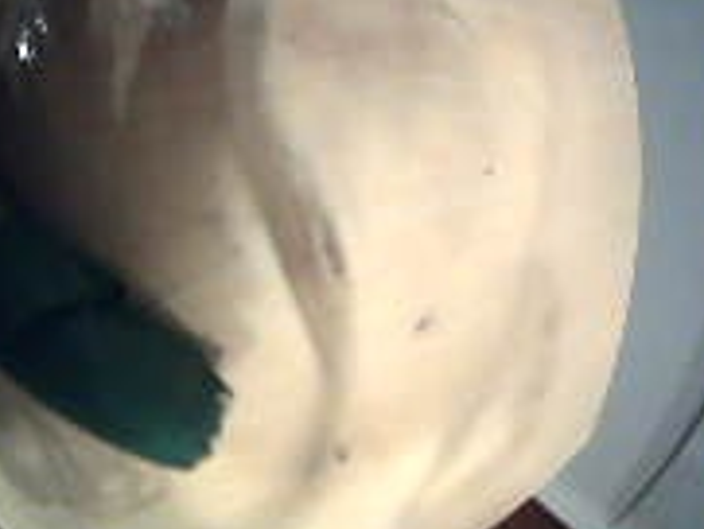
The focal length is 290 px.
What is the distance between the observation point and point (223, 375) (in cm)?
7.8

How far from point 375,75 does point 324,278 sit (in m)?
0.057

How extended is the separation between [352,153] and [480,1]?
0.076m

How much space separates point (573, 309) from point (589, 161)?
8.2cm

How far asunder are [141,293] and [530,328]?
0.150 metres

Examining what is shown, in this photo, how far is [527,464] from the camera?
0.176 m

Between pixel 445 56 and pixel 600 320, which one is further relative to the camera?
pixel 600 320

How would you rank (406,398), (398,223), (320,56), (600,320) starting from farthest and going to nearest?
(600,320) → (406,398) → (398,223) → (320,56)

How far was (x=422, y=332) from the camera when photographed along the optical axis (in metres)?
0.098

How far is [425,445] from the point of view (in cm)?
11.7

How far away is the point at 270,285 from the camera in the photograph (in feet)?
0.249

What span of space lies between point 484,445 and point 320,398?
110 mm

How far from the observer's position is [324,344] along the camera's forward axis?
3.39 inches

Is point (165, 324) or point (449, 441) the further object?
point (449, 441)

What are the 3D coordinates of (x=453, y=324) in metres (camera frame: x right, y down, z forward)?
(0.037, 0.023, 0.102)

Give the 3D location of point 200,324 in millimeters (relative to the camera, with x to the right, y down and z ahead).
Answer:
(-40, 16, 72)

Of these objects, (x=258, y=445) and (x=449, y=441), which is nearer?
(x=258, y=445)

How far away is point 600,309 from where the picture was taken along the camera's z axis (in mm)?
153

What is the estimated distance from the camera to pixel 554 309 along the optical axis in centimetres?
12.7

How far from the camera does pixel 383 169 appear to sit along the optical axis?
0.077m

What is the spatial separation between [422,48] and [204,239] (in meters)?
0.080

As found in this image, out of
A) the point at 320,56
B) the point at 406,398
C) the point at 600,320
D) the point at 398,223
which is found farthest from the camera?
the point at 600,320

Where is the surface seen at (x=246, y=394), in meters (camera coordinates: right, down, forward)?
(-0.032, 0.039, 0.082)
